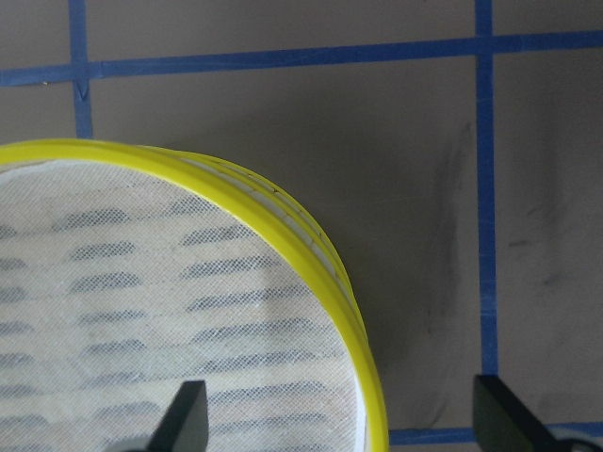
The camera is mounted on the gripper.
* **d(the surface at [420, 319], the surface at [180, 52]):** 22 cm.
* **sensor-to-surface at [275, 185] distance:** 26 cm.
* **the surface at [420, 319] depth value:** 27 cm.
* **the surface at [324, 322] z distance from camera:** 18 cm.
